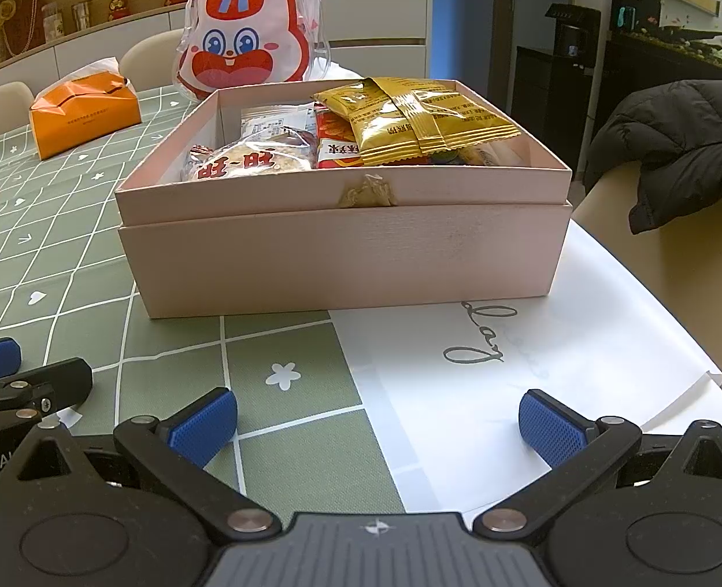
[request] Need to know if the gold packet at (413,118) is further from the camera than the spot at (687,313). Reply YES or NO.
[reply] NO
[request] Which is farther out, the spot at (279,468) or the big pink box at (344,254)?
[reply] The big pink box at (344,254)
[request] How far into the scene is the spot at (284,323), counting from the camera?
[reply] 19.0 centimeters
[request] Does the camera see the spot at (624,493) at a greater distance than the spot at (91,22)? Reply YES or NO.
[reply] NO
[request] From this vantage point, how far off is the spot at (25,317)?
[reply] 19.7 centimeters
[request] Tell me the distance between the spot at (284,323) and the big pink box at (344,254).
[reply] 4.2 centimeters
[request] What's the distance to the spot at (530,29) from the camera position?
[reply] 224.5 centimeters
